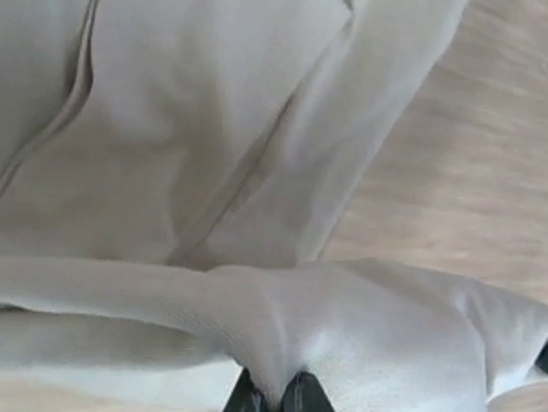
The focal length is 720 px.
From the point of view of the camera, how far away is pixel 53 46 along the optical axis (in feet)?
0.86

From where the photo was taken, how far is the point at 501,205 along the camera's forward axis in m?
0.48

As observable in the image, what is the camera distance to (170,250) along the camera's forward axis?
32.7 cm

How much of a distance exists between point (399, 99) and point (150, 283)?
0.22 metres

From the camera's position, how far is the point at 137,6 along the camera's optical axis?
0.892ft

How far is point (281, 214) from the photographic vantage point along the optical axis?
0.36 m

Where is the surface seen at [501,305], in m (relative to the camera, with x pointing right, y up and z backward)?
(0.088, -0.038, -0.271)

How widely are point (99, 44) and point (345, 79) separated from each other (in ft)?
0.40

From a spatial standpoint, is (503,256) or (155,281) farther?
(503,256)

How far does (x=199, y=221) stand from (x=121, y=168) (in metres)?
0.05

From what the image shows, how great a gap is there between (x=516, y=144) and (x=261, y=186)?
19.7 centimetres

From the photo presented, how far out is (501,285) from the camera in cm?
53.3

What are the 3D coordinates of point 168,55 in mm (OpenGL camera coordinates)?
(-41, 57, -288)

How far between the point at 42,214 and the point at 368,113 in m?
0.16

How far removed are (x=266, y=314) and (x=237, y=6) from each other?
17.3 cm

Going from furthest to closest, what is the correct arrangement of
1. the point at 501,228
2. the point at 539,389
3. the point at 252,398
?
1. the point at 539,389
2. the point at 501,228
3. the point at 252,398

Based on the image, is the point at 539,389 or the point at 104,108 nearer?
the point at 104,108

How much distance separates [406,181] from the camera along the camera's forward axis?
41.0cm

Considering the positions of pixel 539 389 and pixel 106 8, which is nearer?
pixel 106 8

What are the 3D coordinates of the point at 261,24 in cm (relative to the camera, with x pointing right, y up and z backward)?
(-0.5, 7.3, -30.2)

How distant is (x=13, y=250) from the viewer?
0.909ft

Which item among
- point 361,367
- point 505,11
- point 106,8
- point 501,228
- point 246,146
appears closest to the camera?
point 361,367

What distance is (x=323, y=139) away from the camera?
1.160 feet
